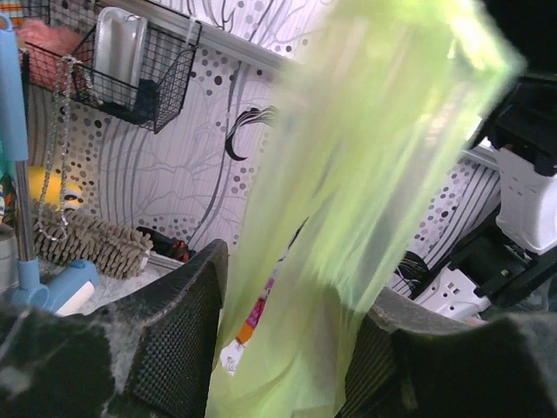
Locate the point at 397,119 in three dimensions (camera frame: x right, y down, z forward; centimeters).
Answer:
(3.5, -2.8, 9.8)

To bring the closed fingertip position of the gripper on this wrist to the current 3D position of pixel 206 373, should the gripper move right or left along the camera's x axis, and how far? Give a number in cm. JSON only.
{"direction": "left", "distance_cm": 2.2}

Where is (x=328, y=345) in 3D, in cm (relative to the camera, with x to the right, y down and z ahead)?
(1.8, 4.5, 11.7)

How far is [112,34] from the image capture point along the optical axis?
459mm

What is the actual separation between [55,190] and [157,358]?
72.1 centimetres

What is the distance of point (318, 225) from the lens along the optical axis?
10.9 cm

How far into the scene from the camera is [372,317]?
76 mm

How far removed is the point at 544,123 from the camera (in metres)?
0.272

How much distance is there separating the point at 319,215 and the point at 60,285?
0.543 m

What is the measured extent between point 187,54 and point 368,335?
0.619 metres

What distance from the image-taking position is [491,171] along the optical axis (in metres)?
0.659

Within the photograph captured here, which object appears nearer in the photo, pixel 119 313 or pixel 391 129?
pixel 119 313

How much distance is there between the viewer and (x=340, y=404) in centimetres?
10.4

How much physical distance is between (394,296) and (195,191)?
0.682m

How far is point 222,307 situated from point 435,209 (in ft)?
2.238

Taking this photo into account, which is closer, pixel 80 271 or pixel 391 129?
pixel 391 129

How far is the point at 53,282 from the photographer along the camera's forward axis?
0.513 m

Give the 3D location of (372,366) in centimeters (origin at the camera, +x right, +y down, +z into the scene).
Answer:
(2.0, 3.2, 7.2)

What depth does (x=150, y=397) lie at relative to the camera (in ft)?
0.230

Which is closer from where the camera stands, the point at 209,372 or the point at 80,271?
the point at 209,372

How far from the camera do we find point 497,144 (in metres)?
0.315

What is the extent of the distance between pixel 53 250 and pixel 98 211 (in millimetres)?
194

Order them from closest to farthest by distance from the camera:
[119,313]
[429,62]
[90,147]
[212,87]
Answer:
1. [119,313]
2. [429,62]
3. [212,87]
4. [90,147]

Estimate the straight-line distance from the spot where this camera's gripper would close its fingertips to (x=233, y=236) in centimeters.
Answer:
64.8

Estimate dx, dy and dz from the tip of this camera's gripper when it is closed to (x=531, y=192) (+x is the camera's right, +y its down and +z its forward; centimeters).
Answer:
(24.7, -3.8, 17.6)

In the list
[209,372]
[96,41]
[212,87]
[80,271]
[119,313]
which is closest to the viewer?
[119,313]

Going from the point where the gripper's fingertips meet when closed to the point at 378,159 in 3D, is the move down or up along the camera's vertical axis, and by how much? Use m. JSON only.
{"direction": "up", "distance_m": 0.032}
